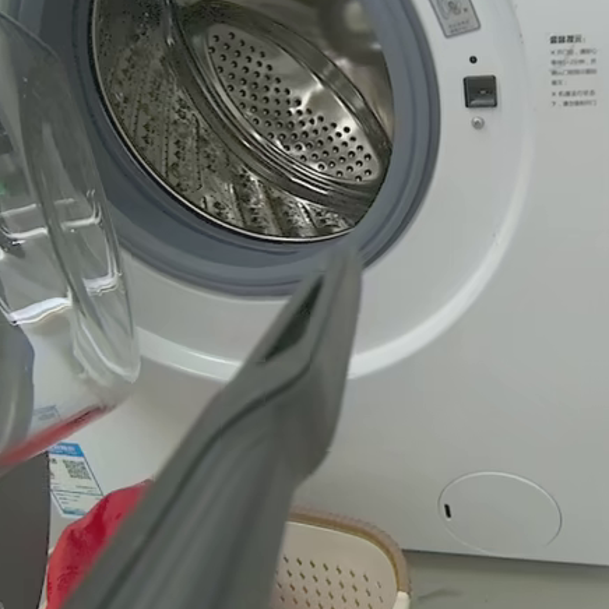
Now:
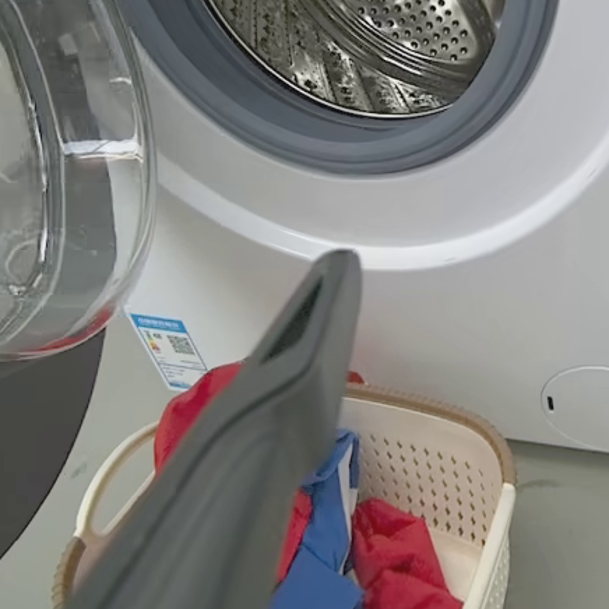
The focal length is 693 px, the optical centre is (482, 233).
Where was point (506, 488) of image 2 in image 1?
[400, 596]
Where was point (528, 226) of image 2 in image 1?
[419, 341]
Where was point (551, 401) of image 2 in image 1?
[447, 509]
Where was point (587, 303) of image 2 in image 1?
[476, 411]
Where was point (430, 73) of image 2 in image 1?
[336, 193]
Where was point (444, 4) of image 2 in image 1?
[349, 131]
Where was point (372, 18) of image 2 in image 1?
[281, 143]
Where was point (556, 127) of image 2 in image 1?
[441, 252]
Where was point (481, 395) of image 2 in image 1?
[381, 506]
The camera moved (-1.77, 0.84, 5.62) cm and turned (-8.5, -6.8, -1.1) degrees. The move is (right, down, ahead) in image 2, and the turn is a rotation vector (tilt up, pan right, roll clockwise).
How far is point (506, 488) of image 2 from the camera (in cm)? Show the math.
In image 1: (400, 596)
Lens distortion: small
Without the rotation = (400, 596) rotated by (8.5, 6.8, 1.1) degrees = (480, 471)
Parallax in x = 480 − 506 = -26 px
Pixels from centre = 480 − 482 = -2 px
Depth = (focal length × move right − pixels from centre × move ahead) ÷ parallax = (693 × (-1.77) − (-2) × 5.62) ÷ (-26) = (-1226.61 − (-11.24)) ÷ (-26) = -1215.37 ÷ (-26) = 46.7 cm
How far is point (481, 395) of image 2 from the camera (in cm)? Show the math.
In image 1: (381, 506)
Lens distortion: small
Without the rotation = (381, 506) rotated by (8.5, 6.8, 1.1) degrees = (463, 390)
Parallax in x = 463 − 481 = -18 px
Pixels from centre = 463 − 482 = -19 px
Depth = (focal length × move right − pixels from centre × move ahead) ÷ parallax = (693 × (-1.77) − (-19) × 5.62) ÷ (-18) = (-1226.61 − (-106.78)) ÷ (-18) = -1119.83 ÷ (-18) = 62.2 cm
